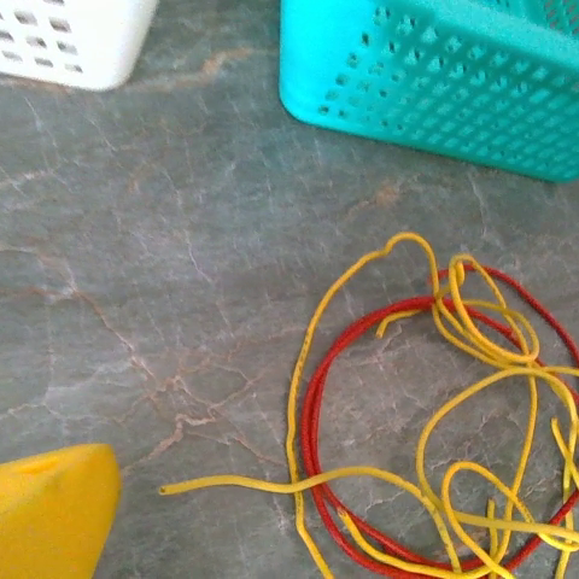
If the arm reached for the image centre instead of the white basket at <75, 42>, which way would it need to shift to reach the white basket at <75, 42>, right or left?
A: right B: left
B
Which way should the camera pan to push the white basket at <75, 42> out of the frame as quickly as possible: right or left?
A: right B: left
A
